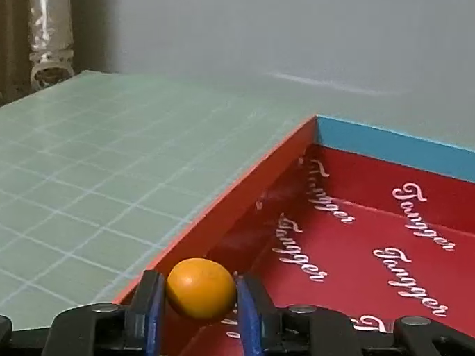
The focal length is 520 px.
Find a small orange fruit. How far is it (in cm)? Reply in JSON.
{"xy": [200, 288], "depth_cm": 13.4}
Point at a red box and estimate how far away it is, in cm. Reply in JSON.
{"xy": [410, 238], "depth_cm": 30.6}
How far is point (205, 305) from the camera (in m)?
0.133
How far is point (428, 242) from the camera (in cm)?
30.2
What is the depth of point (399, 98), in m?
0.534
